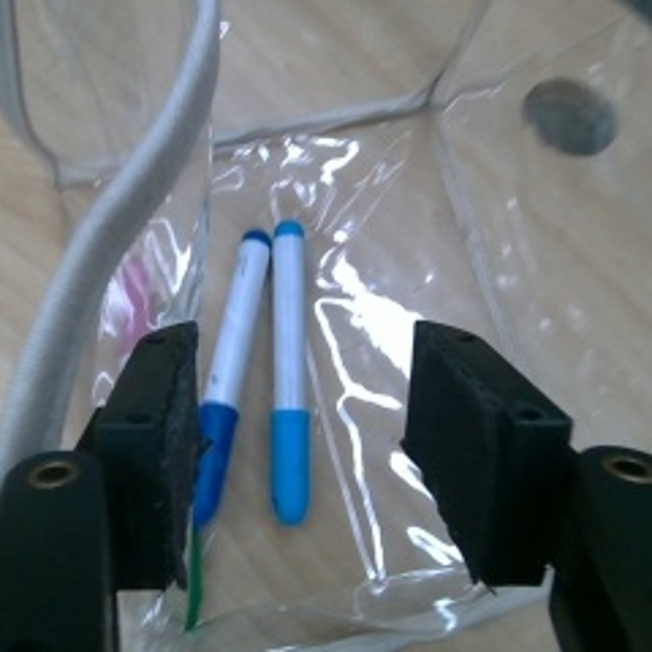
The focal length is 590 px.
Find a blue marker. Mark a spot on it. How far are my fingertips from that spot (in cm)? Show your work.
Where the fingertips would meet: at (300, 371), depth ~ 11.2 cm
Blue marker: at (232, 346), depth ~ 25.8 cm
Ahead = object depth - fingertip depth = 25.8 - 11.2 = 14.6 cm
Right of the fingertips ~ -1.8 cm
Down from the fingertips ~ 0.0 cm
Distance = sqrt(ahead**2 + right**2 + down**2) = sqrt(14.6**2 + (-1.8)**2 + 0.0**2) = 14.7 cm
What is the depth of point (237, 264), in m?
0.272
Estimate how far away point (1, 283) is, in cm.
27.6
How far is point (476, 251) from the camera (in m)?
0.293
